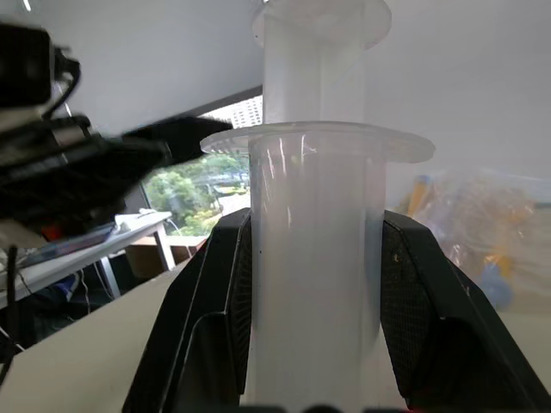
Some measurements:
Between the point at (530, 212) and the point at (284, 34), the object deeper in the scene is the point at (530, 212).
Of the point at (461, 194) and the point at (318, 25), nearest the camera position is the point at (318, 25).
Of the point at (461, 237) and the point at (280, 175), the one nearer the lens is the point at (280, 175).
The 3D distance between the point at (461, 237) and the point at (530, 212) comes to 89 mm.
The depth at the point at (349, 372) is 83 mm.
